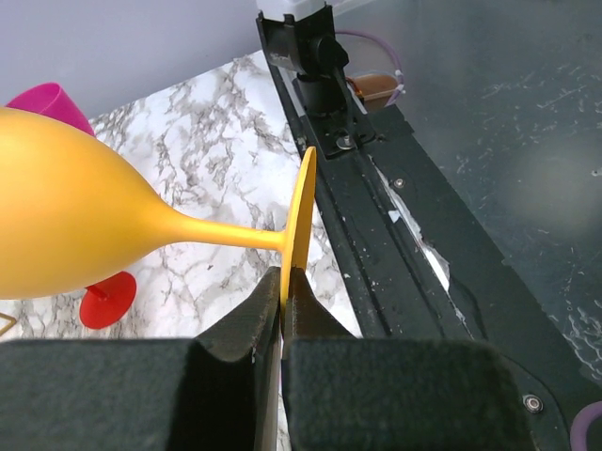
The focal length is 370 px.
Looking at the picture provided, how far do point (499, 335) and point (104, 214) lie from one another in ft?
0.989

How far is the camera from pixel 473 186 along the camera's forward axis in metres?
0.391

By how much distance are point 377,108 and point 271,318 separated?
18.60 inches

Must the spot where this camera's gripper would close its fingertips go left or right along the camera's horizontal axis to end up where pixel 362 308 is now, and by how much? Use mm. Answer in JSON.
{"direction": "right", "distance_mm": 62}

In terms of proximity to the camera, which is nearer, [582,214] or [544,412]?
[544,412]

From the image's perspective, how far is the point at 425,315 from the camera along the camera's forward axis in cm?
32.8

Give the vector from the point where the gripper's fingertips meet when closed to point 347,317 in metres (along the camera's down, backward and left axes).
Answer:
(0.063, -0.198, -0.048)

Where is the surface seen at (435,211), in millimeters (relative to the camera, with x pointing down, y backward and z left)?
(-19, -384, -138)

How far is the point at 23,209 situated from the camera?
12.1cm

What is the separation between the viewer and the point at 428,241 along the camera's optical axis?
1.207 ft

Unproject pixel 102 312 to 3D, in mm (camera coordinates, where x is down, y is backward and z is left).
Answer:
(96, -426, 236)

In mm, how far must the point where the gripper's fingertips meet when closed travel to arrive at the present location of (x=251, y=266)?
267

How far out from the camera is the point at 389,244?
1.247ft

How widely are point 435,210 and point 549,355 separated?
0.165 metres

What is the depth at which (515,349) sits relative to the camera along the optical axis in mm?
291

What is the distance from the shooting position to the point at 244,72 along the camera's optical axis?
2.184ft

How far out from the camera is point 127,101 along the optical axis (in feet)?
2.454

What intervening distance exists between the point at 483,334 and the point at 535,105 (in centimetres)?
29.6

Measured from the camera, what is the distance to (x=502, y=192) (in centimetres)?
37.7

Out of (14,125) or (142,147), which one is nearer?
(14,125)

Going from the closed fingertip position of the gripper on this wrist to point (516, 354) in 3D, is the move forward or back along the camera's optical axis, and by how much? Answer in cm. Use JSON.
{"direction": "forward", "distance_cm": 14.0}

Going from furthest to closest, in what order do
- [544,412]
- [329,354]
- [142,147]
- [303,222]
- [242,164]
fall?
[142,147]
[242,164]
[544,412]
[303,222]
[329,354]

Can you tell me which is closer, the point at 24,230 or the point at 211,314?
the point at 24,230

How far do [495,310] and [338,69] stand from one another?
0.315 meters

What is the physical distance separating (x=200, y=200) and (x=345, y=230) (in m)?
0.209

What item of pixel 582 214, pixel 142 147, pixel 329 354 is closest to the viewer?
pixel 329 354

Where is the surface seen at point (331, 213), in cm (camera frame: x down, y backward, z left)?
(-1.9, -42.6, -3.2)
